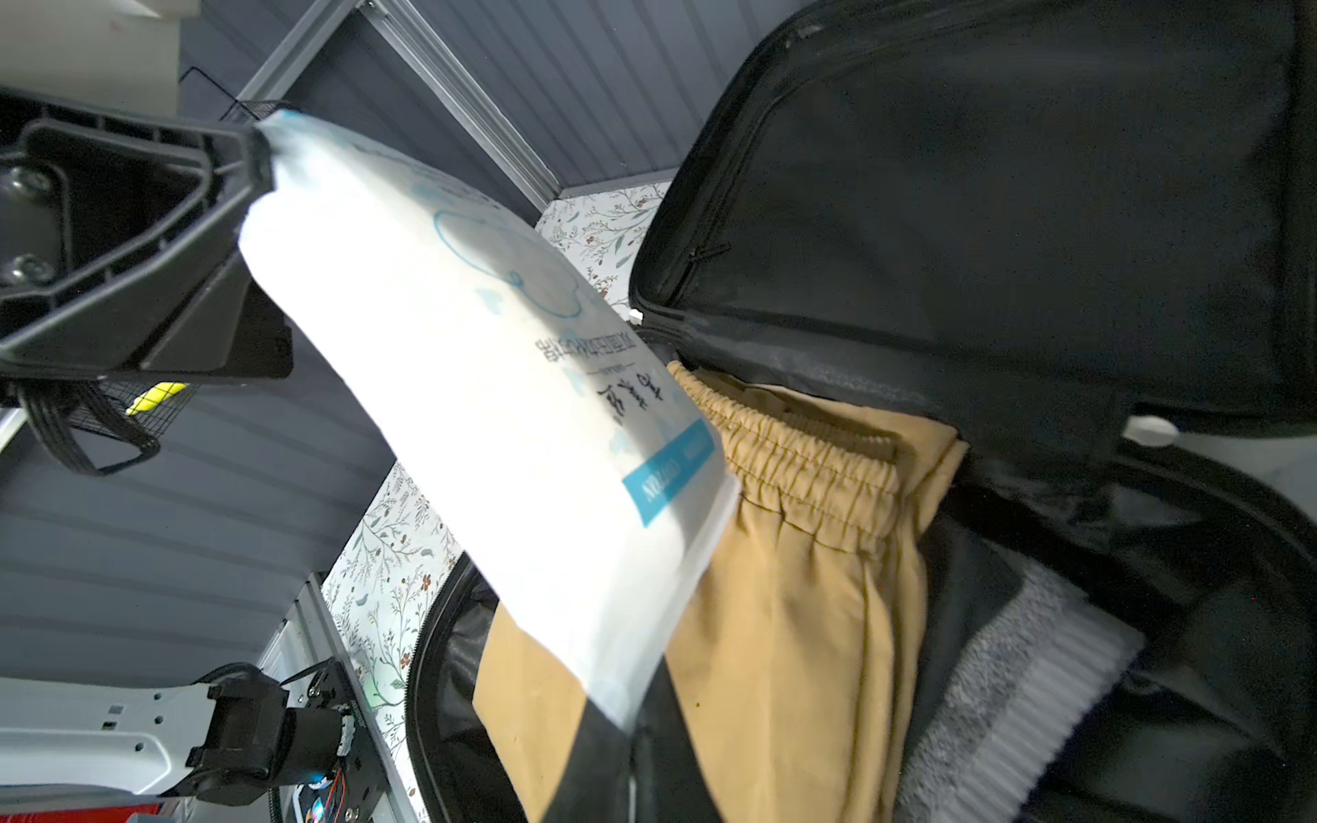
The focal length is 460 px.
Suppose the image is mirrored top-to-bottom; is the luggage @ (985,221) then positioned lower in it than the white packet @ (546,433)?
a. no
b. yes
=> b
Nudging the grey towel @ (1040,664) so it sits nearer the image's vertical centre line means moving it which way, right or left?
a. right
b. left
=> b
If you set aside whichever of the luggage @ (985,221) and the white packet @ (546,433) is farther from the camera, is the luggage @ (985,221) what remains?
a. yes
b. no
=> b
In the camera's view, which way would the white packet @ (546,433) need to slide to line up with the luggage @ (985,221): left or right?
a. right
b. left
=> a
Assuming they are the same real size, which would fill less of this camera's frame, the white packet @ (546,433) or the luggage @ (985,221)?
a. the luggage
b. the white packet
=> a
Sweeping your eyes across this photo in one direction, from which side, right or left, should you start so that the white packet @ (546,433) is seen before the luggage @ (985,221)?
a. right
b. left
=> b
